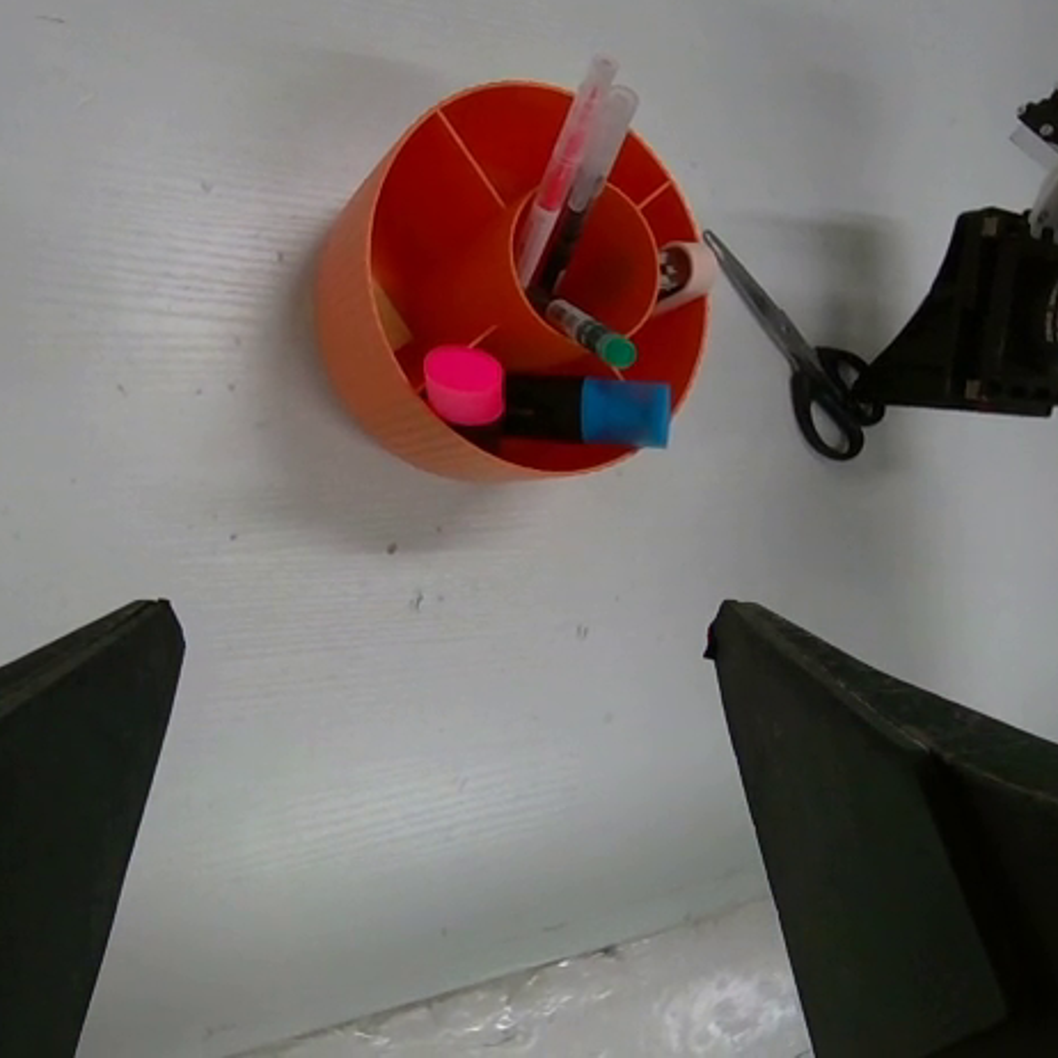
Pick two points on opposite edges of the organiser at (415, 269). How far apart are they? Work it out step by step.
Physical size ≈ 14.9 cm
Edge pixels: (511, 83), (511, 479)
Size in the image = 479 − 83 = 396 px
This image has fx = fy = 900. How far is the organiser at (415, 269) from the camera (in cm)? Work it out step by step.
Depth = focal length × physical size / size in the image = 900 × 14.9 / 396 = 33.9 cm
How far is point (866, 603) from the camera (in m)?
0.535
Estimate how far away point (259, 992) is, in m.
0.374
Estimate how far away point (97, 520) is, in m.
0.354
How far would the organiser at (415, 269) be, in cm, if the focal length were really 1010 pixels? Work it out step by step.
Depth = focal length × physical size / size in the image = 1010 × 14.9 / 396 = 38.0 cm
